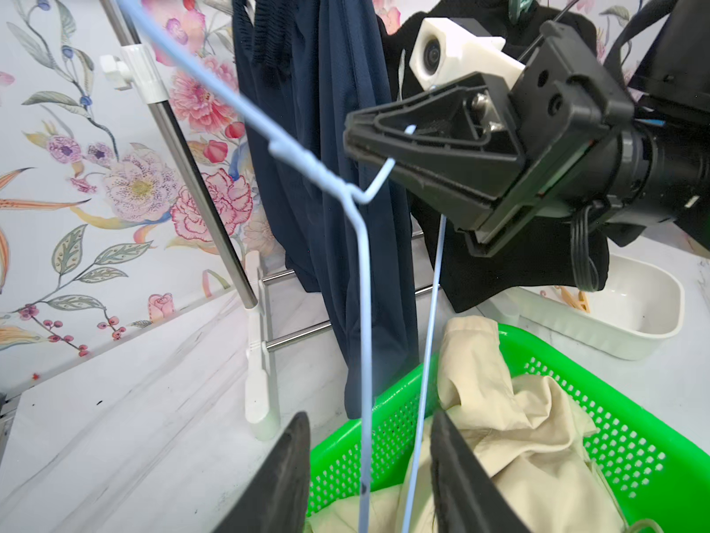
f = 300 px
Q: Compute the depth of the point at [137, 46] in camera coordinates.
A: approximately 31.3 cm
Q: Let me check the distance from the point at [412, 435] to the point at [487, 67].
A: approximately 34.4 cm
Q: So how far away from us is the point at [275, 253] in this picture?
A: approximately 72.5 cm
Q: Checking: how far is the point at [275, 253] from the point at [606, 76]?
A: approximately 67.7 cm
